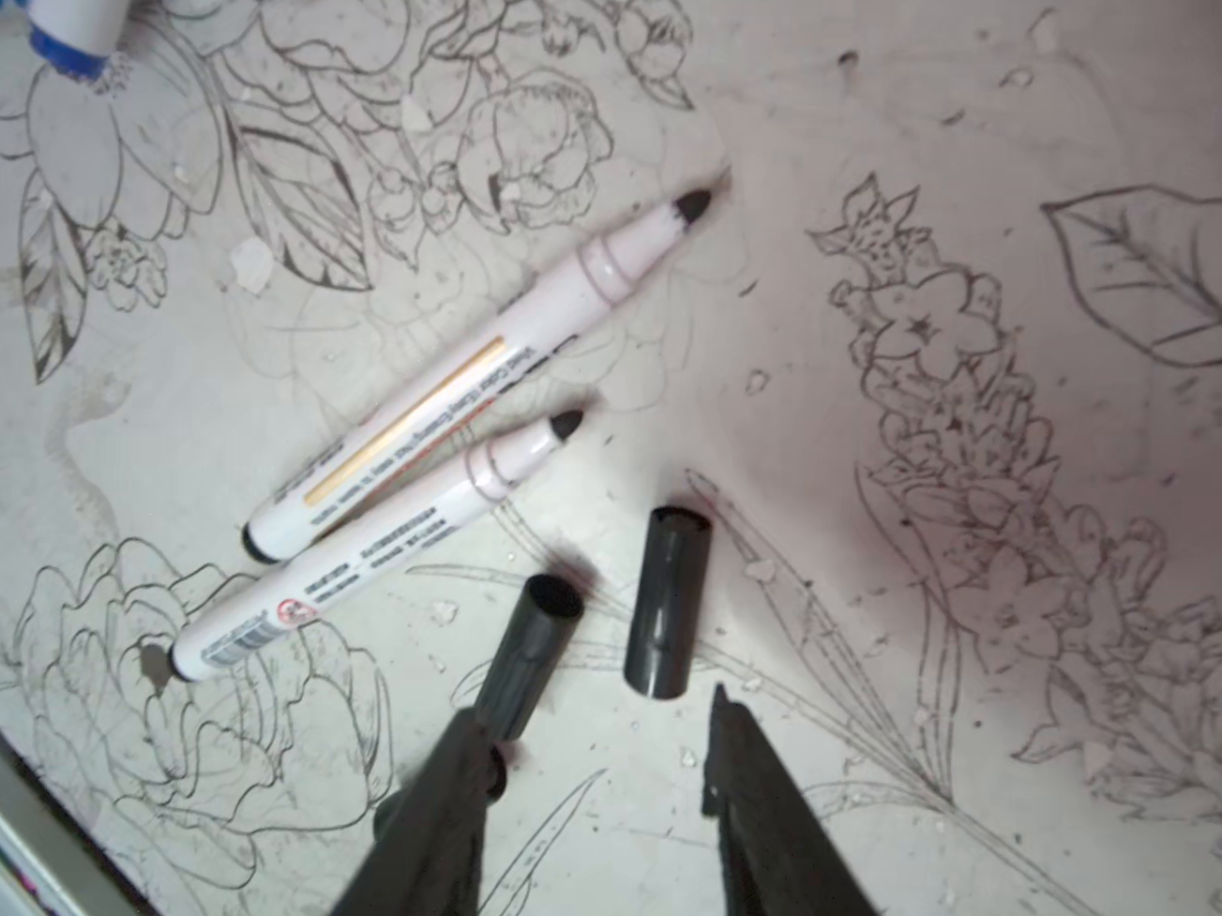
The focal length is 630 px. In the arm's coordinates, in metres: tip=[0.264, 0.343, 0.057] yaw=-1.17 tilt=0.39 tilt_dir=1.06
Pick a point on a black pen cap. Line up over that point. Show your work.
Black pen cap: at (547, 611)
Going straight down, the gripper lands at: (630, 624)
Error right in the picture ≈ -0.018 m
Error up in the picture ≈ 0.000 m
Picture right, in the arm's axes = (cos(yaw), sin(yaw)) = (cos(-1.17), sin(-1.17)) = (0.390, -0.921)
Picture up, in the arm's axes = (-sin(yaw), cos(yaw)) = (0.921, 0.390)
Move = error right · picture right + error up · picture up = -0.018 · (0.390, -0.921) + 0.000 · (0.921, 0.390) = (-0.007, 0.017) m
New position = tip + move = (0.264, 0.343) + (-0.007, 0.017) = (0.257, 0.360) m
Length of the move = √((-0.007)² + 0.017²) = 0.018 m
Lined up before moving (within 0.02 m)? 0.018 < 0.02, so yes
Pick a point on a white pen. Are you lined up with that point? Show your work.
White pen: at (571, 298)
Going straight down, the gripper lands at: (630, 624)
Error right in the picture ≈ -0.011 m
Error up in the picture ≈ 0.061 m
Picture right, in the arm's axes = (cos(yaw), sin(yaw)) = (cos(-1.17), sin(-1.17)) = (0.390, -0.921)
Picture up, in the arm's axes = (-sin(yaw), cos(yaw)) = (0.921, 0.390)
Move = error right · picture right + error up · picture up = -0.011 · (0.390, -0.921) + 0.061 · (0.921, 0.390) = (0.052, 0.034) m
New position = tip + move = (0.264, 0.343) + (0.052, 0.034) = (0.316, 0.377) m
Length of the move = √(0.052² + 0.034²) = 0.062 m
Lined up (within 0.02 m)? 0.062 ≥ 0.02, so no
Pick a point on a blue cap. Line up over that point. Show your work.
Blue cap: at (78, 64)
Going straight down, the gripper lands at: (630, 624)
Error right in the picture ≈ -0.117 m
Error up in the picture ≈ 0.106 m
Picture right, in the arm's axes = (cos(yaw), sin(yaw)) = (cos(-1.17), sin(-1.17)) = (0.390, -0.921)
Picture up, in the arm's axes = (-sin(yaw), cos(yaw)) = (0.921, 0.390)
Move = error right · picture right + error up · picture up = -0.117 · (0.390, -0.921) + 0.106 · (0.921, 0.390) = (0.052, 0.149) m
New position = tip + move = (0.264, 0.343) + (0.052, 0.149) = (0.316, 0.492) m
Length of the move = √(0.052² + 0.149²) = 0.158 m
Lined up before moving (within 0.02 m)? 0.158 ≥ 0.02, so no
